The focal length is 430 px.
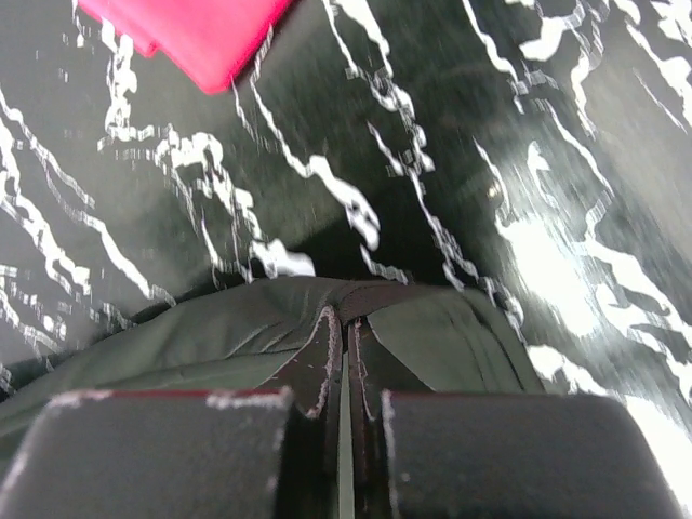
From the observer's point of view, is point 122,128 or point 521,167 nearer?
point 521,167

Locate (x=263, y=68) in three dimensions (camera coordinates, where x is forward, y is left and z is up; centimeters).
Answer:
(20.2, 4.2, 9.4)

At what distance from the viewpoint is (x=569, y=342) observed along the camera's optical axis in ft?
0.702

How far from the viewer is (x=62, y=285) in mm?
283

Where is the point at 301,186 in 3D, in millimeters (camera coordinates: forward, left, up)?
(218, 25, 40)

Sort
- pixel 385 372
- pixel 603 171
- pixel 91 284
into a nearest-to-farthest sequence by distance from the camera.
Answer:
pixel 385 372 < pixel 603 171 < pixel 91 284

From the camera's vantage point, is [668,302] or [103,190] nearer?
[668,302]

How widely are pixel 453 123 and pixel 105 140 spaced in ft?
0.622

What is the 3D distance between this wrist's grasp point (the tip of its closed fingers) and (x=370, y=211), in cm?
8.1

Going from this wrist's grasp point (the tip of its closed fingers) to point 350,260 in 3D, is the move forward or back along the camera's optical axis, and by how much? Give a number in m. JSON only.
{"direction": "forward", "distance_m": 0.077}

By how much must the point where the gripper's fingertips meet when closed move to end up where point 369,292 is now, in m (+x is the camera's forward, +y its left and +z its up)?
(0.068, -0.011, 0.005)

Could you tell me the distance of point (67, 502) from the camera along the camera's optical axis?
29 mm

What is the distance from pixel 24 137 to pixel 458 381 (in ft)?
0.950

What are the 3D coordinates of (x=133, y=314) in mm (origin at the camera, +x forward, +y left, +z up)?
(277, 143, -33)

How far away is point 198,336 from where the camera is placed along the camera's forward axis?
0.815 ft

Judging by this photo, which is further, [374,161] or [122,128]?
[122,128]

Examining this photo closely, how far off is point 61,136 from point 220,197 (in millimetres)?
103

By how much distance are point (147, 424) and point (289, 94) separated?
195mm

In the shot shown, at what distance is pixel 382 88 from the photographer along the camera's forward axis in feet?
0.631

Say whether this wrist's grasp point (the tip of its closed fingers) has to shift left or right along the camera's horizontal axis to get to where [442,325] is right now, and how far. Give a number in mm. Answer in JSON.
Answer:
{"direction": "right", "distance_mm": 50}

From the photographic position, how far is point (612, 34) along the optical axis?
0.542ft

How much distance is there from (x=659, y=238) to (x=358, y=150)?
142 mm

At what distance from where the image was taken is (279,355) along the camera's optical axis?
24.7cm

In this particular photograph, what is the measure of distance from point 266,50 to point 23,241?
212mm

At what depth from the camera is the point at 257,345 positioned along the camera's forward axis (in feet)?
0.806

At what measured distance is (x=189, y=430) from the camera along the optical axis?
0.105 ft

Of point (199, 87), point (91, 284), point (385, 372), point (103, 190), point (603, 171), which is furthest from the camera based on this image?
point (91, 284)
